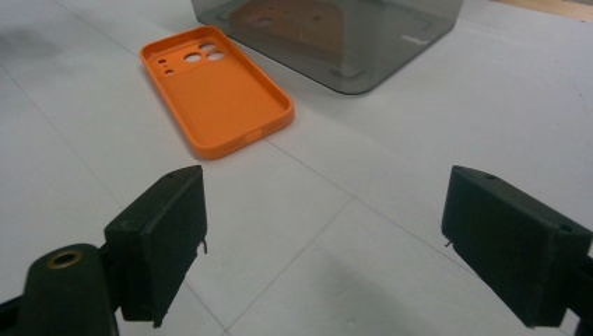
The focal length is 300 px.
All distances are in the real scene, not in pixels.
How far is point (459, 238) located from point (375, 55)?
151 mm

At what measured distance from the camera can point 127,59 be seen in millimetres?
285

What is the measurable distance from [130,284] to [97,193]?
14.8 centimetres

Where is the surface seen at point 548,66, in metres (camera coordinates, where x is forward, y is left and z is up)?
(0.240, -0.202, 0.081)

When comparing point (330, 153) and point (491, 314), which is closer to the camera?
point (491, 314)

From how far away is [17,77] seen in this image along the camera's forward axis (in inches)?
10.74

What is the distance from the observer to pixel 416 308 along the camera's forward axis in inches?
5.18

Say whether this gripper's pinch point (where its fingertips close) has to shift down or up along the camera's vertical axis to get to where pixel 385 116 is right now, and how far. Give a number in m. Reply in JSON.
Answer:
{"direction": "up", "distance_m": 0.044}

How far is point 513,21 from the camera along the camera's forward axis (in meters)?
0.288

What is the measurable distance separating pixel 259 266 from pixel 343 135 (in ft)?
0.335

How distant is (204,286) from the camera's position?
14.4 centimetres

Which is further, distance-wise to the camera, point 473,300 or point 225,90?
point 225,90

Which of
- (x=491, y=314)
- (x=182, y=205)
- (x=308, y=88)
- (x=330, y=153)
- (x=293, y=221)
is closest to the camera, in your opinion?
(x=182, y=205)

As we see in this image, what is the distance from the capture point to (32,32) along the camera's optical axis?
32.8 cm

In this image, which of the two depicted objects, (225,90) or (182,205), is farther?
(225,90)

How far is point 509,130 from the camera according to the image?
197 millimetres

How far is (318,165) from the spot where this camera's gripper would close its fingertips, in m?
0.076

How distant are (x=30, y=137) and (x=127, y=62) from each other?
106mm

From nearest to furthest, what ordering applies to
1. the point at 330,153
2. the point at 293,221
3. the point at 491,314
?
1. the point at 491,314
2. the point at 293,221
3. the point at 330,153

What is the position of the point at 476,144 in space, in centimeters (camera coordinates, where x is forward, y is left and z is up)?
(19.0, -11.4, 1.5)

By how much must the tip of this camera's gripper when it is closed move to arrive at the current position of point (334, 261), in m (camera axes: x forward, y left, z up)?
(0.036, -0.010, -0.037)

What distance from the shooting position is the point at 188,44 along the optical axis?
0.285 m

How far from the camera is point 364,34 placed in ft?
0.629

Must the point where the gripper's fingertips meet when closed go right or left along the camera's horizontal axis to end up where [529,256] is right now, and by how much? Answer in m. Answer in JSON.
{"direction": "right", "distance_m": 0.044}

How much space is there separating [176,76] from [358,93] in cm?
15.1

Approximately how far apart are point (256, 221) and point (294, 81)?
129 millimetres

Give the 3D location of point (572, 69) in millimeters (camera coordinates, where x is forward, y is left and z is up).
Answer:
(236, -217, 77)
